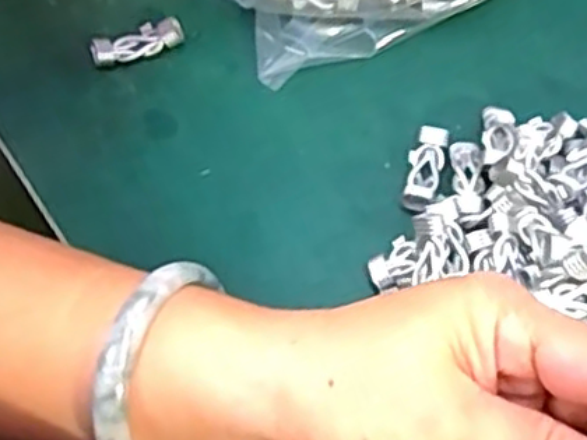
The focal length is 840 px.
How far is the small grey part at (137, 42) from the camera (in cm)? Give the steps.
Edge pixels: (91, 57), (183, 29)
Actual span: about 4.9 cm
Apparent span = sqrt((183 - 91)^2 + (57 - 29)^2) = 96 px
Distance = focal length * actual span / apparent span = 840 * 4.9 / 96 = 42.9 cm
